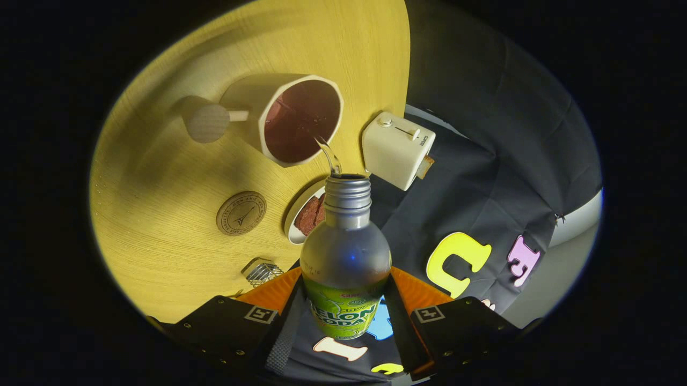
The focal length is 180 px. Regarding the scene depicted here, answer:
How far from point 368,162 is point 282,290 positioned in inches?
18.77

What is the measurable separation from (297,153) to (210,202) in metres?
0.155

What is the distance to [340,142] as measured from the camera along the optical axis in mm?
370

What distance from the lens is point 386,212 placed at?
733 millimetres

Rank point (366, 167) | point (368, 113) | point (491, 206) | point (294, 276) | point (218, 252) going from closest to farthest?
point (294, 276), point (218, 252), point (368, 113), point (366, 167), point (491, 206)

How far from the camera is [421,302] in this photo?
3.21 inches

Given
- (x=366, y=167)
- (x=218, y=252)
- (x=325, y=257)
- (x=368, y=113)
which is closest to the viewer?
(x=325, y=257)

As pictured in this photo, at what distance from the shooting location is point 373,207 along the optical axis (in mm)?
740

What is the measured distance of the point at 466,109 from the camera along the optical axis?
64.3cm

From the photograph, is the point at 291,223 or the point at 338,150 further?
the point at 338,150

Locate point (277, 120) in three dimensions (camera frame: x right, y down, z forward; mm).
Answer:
(-84, -107, 175)

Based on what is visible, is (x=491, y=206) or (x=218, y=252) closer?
(x=218, y=252)

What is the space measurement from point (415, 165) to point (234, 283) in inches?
21.65

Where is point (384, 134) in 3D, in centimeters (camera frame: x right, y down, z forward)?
(8.6, -18.1, 39.0)

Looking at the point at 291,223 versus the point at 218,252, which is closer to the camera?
the point at 218,252

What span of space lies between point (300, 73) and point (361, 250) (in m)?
0.256

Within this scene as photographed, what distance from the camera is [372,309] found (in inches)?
4.43

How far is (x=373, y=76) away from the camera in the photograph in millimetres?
295

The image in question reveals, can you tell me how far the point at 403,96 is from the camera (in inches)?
18.66

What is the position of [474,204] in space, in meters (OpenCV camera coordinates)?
(0.631, 0.026, 0.716)

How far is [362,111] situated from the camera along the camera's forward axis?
1.174ft

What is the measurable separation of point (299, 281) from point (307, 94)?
187 millimetres

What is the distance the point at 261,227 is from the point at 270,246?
9.0 cm
